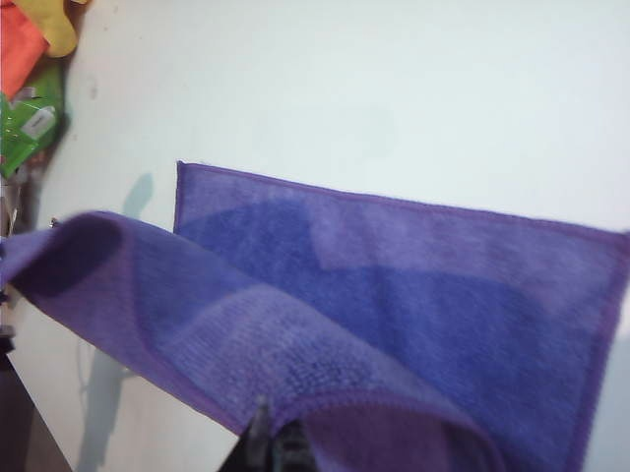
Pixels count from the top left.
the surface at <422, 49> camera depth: 215mm.
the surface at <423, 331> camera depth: 195mm.
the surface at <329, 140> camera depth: 252mm.
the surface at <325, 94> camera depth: 258mm.
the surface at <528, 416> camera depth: 163mm.
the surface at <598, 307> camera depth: 152mm.
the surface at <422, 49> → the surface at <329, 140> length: 68mm.
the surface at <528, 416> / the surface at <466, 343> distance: 33mm.
